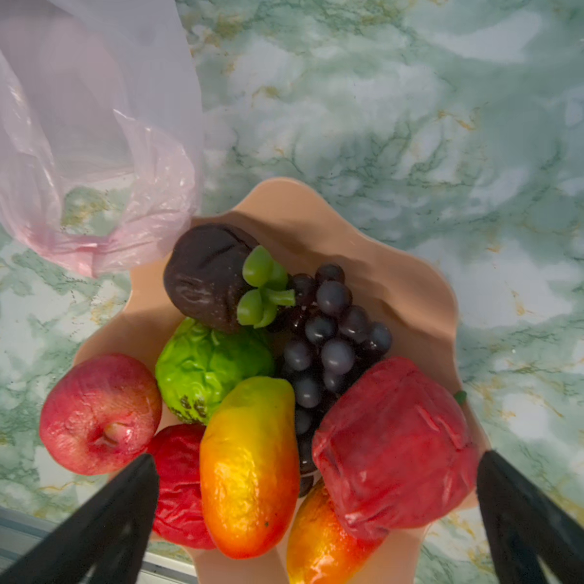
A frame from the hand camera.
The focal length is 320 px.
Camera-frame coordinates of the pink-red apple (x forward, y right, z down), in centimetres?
(17.5, -11.5, 6.3)
